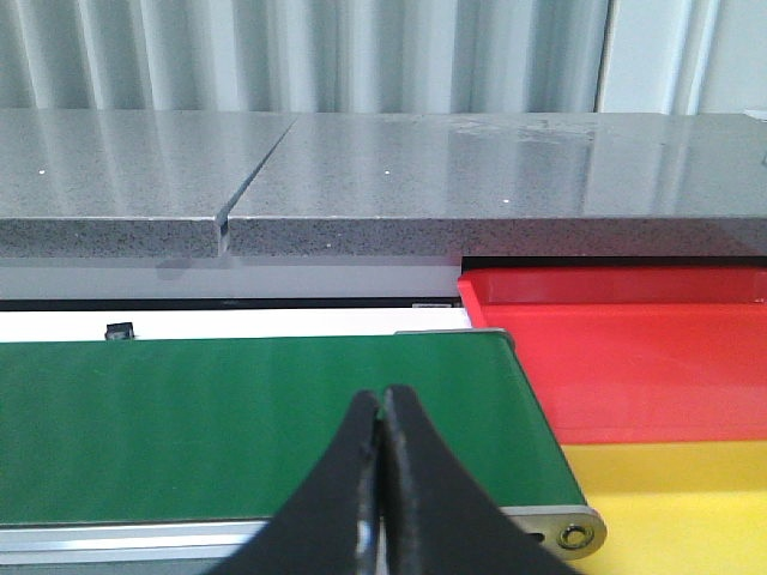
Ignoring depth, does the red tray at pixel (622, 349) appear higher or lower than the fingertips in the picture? higher
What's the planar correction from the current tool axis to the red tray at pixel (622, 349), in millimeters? 198 right; 164 down
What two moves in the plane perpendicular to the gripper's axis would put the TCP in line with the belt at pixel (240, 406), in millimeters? 79 left; 108 down
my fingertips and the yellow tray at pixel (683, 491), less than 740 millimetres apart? yes
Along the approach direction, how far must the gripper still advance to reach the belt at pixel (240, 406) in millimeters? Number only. 174
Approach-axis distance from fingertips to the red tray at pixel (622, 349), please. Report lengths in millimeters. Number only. 348
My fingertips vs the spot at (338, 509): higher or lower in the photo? higher
